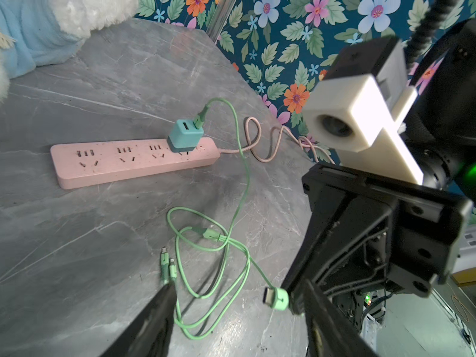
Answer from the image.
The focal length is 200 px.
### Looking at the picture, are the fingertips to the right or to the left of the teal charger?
Right

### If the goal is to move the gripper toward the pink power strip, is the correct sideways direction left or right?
Left

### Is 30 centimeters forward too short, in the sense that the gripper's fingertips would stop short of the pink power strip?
Nope

